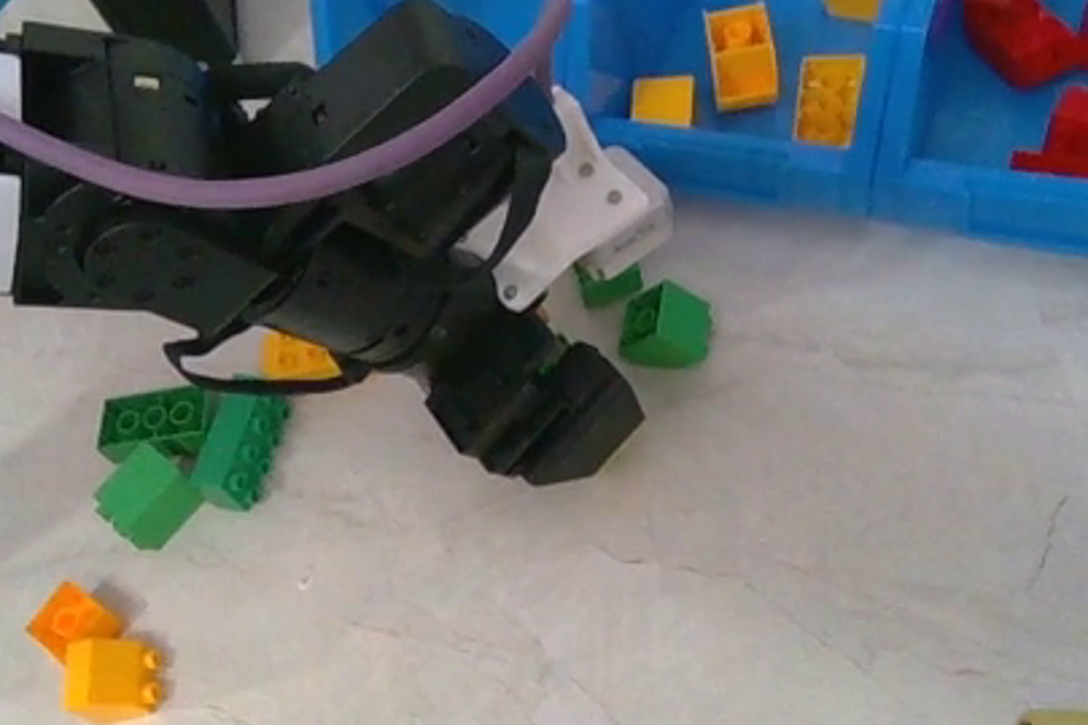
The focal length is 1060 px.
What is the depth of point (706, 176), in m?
0.529
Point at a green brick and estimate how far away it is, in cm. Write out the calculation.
Pixel: (149, 499)
Edge pixels: (116, 470), (178, 526)
Apparent span = √((178 − 116)² + (526 − 470)²) = 84 px
True span ≈ 4.2 cm
Depth = focal length × true span / apparent span = 1060 × 4.2 / 84 = 53.0 cm
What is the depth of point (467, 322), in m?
0.406
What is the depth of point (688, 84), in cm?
56.9
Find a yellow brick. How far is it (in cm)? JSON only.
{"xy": [830, 82], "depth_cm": 55.6}
